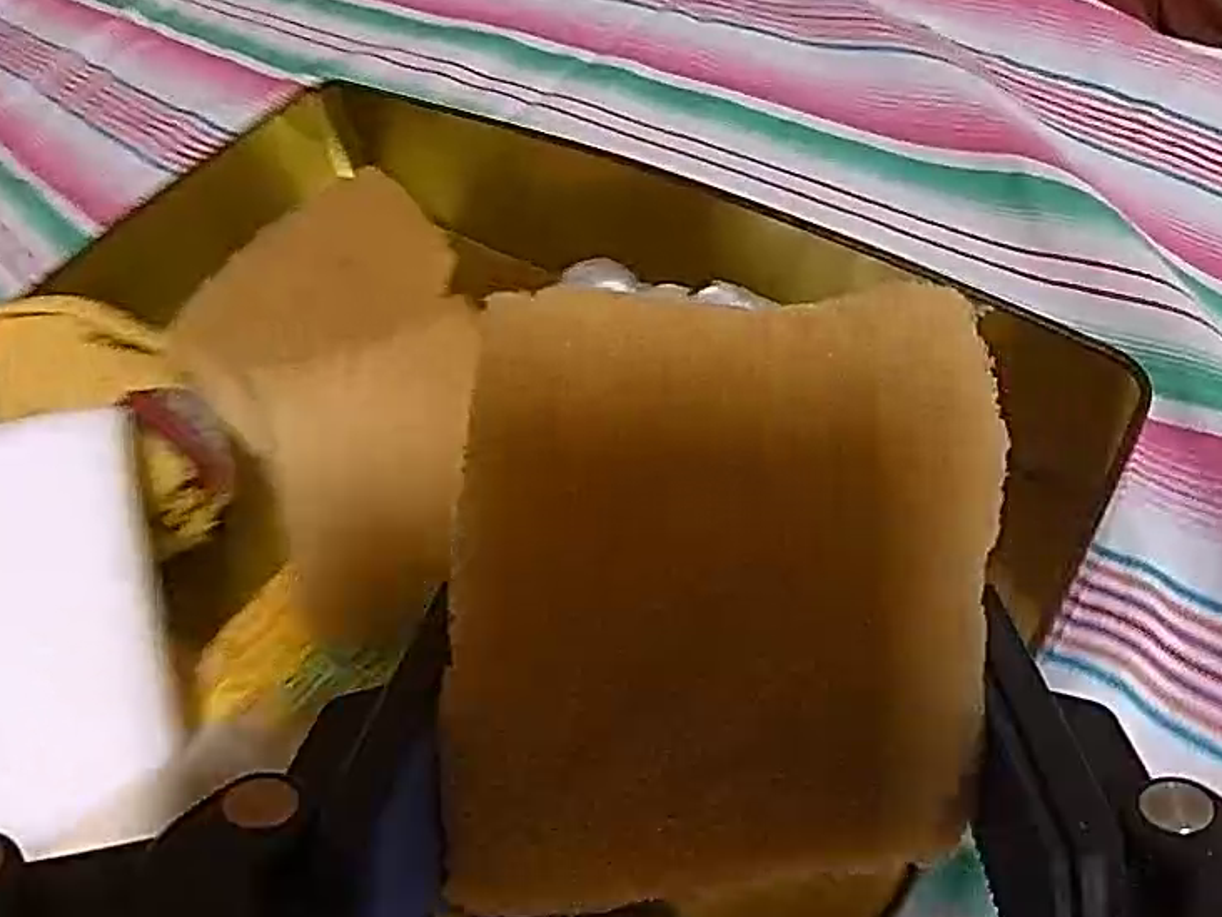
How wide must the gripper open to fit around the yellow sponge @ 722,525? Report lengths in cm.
5.4 cm.
